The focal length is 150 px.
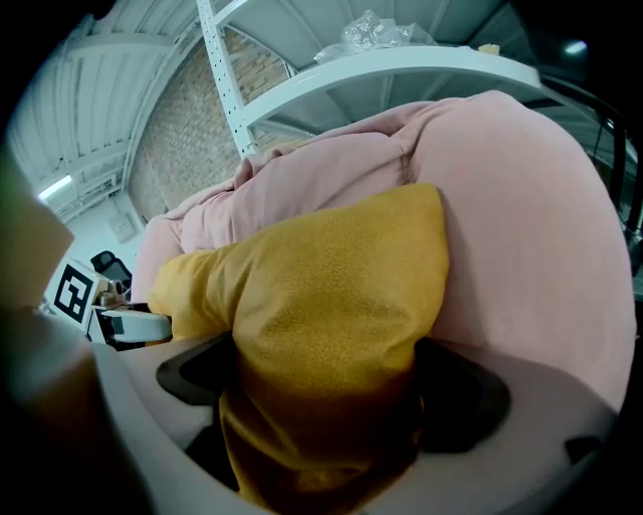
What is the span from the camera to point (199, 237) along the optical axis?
191mm

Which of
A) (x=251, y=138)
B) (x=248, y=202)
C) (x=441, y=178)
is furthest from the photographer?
(x=251, y=138)

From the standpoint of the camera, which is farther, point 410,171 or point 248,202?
point 248,202

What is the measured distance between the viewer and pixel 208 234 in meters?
0.182

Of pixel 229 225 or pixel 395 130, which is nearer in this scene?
pixel 395 130

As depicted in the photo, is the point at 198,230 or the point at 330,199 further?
the point at 198,230

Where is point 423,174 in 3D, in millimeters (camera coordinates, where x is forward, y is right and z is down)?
(95, 79, -66)

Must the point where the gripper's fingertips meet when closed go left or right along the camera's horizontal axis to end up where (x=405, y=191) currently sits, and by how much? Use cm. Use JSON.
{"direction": "right", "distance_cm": 6.5}

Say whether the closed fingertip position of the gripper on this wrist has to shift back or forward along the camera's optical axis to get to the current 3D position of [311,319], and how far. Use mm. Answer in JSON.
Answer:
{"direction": "back", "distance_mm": 44}

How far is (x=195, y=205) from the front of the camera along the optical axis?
8.45 inches

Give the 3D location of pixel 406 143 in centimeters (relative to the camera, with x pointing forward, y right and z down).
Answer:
(10.1, 7.3, -10.1)

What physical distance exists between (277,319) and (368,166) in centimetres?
13.0

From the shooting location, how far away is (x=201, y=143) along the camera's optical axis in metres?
0.928

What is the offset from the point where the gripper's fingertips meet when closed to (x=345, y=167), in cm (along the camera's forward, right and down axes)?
(1.2, 2.7, -13.3)

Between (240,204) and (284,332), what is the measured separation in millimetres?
156

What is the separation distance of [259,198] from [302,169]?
0.177 ft

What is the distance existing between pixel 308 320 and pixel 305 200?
0.342 feet

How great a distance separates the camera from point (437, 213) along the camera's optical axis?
9.0 cm

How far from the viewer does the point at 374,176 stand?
114 millimetres

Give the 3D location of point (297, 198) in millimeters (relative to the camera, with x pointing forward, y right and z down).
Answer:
(132, -22, -56)

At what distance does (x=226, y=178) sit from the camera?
1095 millimetres

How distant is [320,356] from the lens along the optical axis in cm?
6.2

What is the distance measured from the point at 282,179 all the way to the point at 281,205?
0.092 feet

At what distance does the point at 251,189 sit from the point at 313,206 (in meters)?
0.083

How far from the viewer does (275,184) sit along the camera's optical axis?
0.458 ft

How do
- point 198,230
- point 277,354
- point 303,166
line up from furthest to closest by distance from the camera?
1. point 198,230
2. point 303,166
3. point 277,354

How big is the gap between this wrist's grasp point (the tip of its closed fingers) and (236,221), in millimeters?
143
